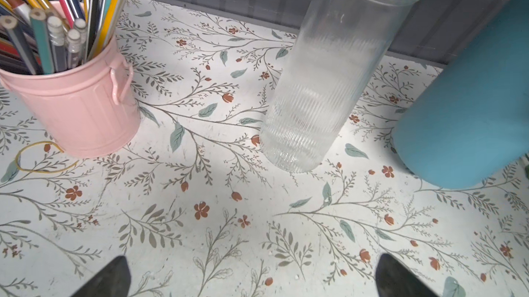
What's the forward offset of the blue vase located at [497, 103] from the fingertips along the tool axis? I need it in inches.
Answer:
It's 5 inches.
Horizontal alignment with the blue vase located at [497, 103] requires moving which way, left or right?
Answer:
Right!
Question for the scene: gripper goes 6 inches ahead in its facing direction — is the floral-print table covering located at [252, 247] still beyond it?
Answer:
No.
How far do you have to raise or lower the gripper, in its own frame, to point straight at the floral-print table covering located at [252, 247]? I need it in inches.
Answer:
It's 5 inches down.
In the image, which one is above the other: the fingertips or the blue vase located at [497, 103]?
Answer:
In the image, the blue vase located at [497, 103] is above the fingertips.
